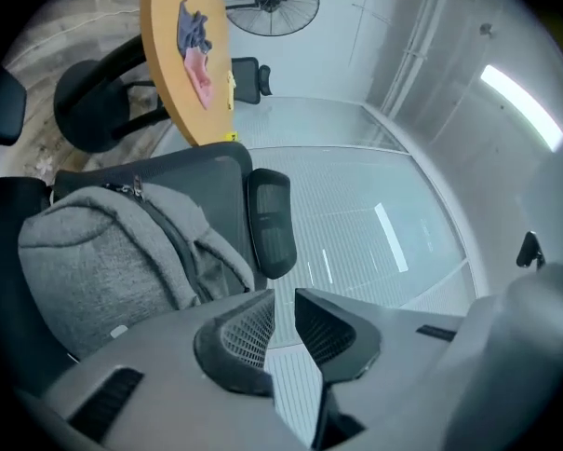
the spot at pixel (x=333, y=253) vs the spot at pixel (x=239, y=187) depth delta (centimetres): 23
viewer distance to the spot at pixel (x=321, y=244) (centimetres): 64
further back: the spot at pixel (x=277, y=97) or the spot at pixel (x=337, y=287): spot at pixel (x=277, y=97)
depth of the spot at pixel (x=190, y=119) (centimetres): 26
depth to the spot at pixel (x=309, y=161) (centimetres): 84
